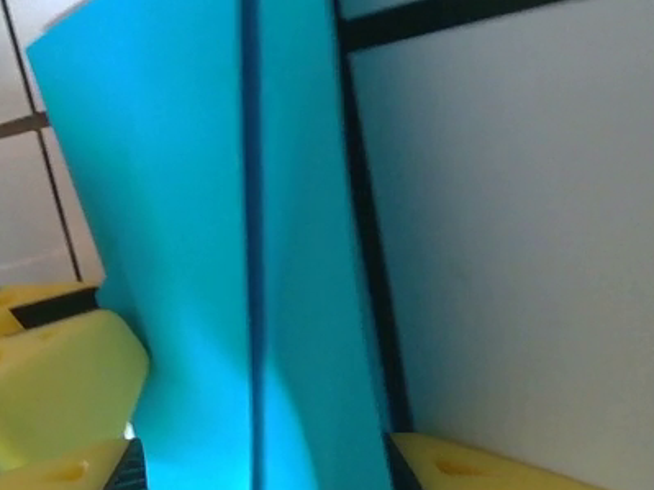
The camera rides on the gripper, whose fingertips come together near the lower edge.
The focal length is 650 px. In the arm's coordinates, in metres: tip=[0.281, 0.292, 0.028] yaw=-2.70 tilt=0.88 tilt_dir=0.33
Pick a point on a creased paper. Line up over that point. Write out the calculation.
Creased paper: at (213, 240)
Going straight down, the gripper lands at: (305, 440)
Error right in the picture ≈ -0.020 m
Error up in the picture ≈ 0.027 m
Picture right, in the arm's axes = (cos(yaw), sin(yaw)) = (cos(-2.70), sin(-2.70)) = (-0.904, -0.427)
Picture up, in the arm's axes = (-sin(yaw), cos(yaw)) = (0.427, -0.904)
Move = error right · picture right + error up · picture up = -0.020 · (-0.904, -0.427) + 0.027 · (0.427, -0.904) = (0.030, -0.016) m
Goal = tip + move = (0.281, 0.292) + (0.030, -0.016) = (0.311, 0.276) m
Length of the move = √(0.030² + (-0.016)²) = 0.034 m
Lined up before moving (within 0.02 m)? 0.034 ≥ 0.02, so no
